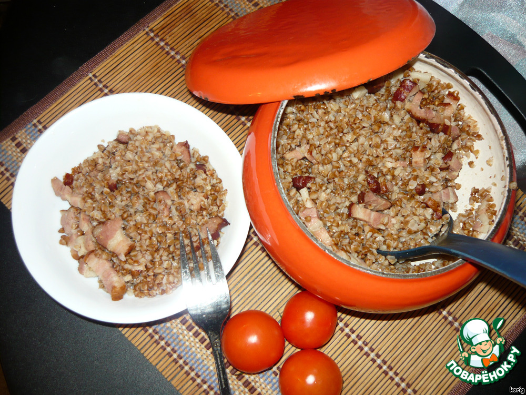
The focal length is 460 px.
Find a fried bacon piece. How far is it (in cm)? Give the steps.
Pixel: (106, 275)
Edges: (87, 253), (123, 295)
Size in pixels = √((123 − 87)² + (295 − 253)²) = 55 px
Physical size ≈ 4.7 cm
Depth = focal length × physical size / size in pixels = 460 × 4.7 / 55 = 39.3 cm
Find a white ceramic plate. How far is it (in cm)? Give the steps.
Pixel: (73, 152)
Edges: (33, 276), (199, 112)
Size in pixels = √((199 − 33)² + (276 − 112)²) = 233 px
Physical size ≈ 20.2 cm
Depth = focal length × physical size / size in pixels = 460 × 20.2 / 233 = 39.9 cm
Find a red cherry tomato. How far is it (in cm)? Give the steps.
Pixel: (252, 341)
Edges: (224, 325), (280, 357)
Size in pixels = √((280 − 224)² + (357 − 325)²) = 64 px
Physical size ≈ 5.6 cm
Depth = focal length × physical size / size in pixels = 460 × 5.6 / 64 = 40.2 cm
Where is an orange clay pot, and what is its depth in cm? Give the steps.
Pixel: (337, 269)
Edges: (251, 220), (508, 227)
Size in pixels = √((508 − 251)² + (227 − 220)²) = 257 px
Physical size ≈ 18.1 cm
Depth = focal length × physical size / size in pixels = 460 × 18.1 / 257 = 32.4 cm
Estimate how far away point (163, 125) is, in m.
0.420
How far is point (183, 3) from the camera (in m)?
0.464
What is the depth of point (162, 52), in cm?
45.8
